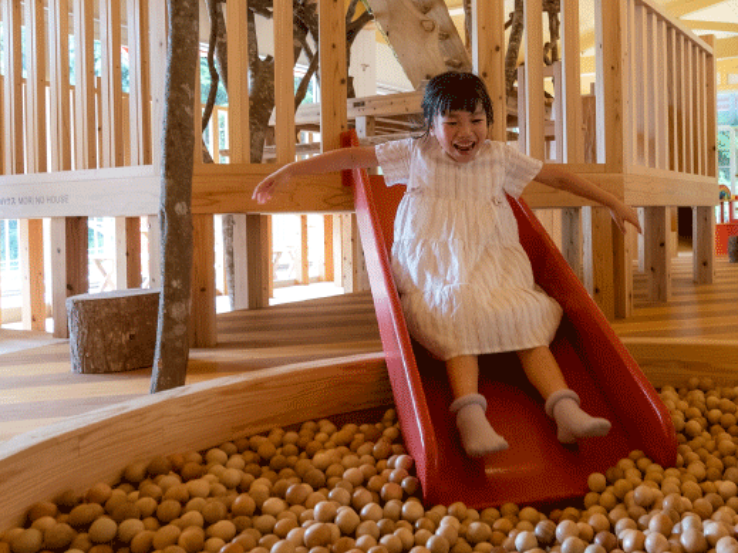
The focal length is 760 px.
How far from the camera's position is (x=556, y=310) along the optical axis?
5.42 feet

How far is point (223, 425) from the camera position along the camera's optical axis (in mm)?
1643

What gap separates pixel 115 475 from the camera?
1.46 meters

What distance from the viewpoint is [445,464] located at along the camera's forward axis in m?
1.45

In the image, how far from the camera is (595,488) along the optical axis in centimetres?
138

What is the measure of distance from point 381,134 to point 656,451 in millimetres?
2632

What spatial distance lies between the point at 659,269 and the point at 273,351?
1509 mm

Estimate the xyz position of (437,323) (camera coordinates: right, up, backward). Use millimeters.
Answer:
(154, -98, -1632)

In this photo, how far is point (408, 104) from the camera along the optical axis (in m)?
3.14

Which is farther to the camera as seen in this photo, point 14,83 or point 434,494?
point 14,83

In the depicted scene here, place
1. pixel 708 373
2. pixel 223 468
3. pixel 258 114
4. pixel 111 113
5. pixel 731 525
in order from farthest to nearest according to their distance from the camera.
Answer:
pixel 258 114 → pixel 111 113 → pixel 708 373 → pixel 223 468 → pixel 731 525

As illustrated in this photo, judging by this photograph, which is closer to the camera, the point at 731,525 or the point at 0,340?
the point at 731,525

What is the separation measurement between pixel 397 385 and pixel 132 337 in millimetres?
884

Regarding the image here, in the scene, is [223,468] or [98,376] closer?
[223,468]

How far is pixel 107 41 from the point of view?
2.66 m

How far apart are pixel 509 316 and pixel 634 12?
1734 mm

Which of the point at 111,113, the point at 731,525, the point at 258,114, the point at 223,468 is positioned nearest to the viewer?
the point at 731,525

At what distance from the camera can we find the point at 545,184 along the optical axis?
2.19 m

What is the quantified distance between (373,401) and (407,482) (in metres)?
0.41

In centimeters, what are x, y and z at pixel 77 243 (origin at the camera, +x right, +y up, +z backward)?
(-104, 13, -305)

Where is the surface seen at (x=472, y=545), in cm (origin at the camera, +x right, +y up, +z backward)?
(18, -44, -126)

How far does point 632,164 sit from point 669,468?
146 centimetres

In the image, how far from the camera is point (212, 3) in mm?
3679
